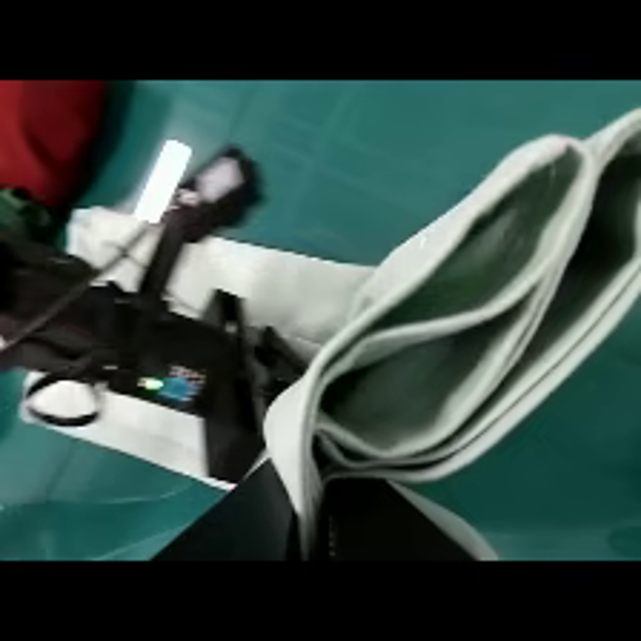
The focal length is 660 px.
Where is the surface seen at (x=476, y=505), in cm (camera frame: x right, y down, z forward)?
(12.4, 9.3, 41.0)

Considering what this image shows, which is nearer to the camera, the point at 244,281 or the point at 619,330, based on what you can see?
the point at 619,330

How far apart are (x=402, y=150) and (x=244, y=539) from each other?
40.5 cm

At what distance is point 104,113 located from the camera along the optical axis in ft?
2.093

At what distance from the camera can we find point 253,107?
540mm

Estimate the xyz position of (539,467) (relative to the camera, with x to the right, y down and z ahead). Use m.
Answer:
(0.158, 0.068, 0.397)

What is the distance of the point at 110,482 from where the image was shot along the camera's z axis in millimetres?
581

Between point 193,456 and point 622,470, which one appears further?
point 193,456

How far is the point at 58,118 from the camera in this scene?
60.0 centimetres

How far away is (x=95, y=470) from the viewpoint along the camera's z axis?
593 mm

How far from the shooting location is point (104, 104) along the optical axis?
24.92 inches

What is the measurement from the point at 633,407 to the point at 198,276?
331mm

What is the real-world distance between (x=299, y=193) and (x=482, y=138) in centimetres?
14.1

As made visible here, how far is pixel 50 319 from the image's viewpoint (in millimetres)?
344

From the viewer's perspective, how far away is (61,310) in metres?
0.344

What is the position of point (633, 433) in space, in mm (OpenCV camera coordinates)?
(201, 44, 372)

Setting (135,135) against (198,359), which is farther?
(135,135)

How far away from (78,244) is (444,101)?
0.358 m

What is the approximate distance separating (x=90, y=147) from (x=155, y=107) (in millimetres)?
81

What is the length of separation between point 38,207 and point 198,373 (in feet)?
1.176

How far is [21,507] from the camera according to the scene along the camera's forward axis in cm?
64.3
